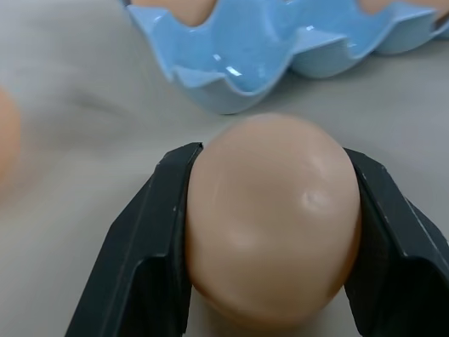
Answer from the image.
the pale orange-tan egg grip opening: 35 mm
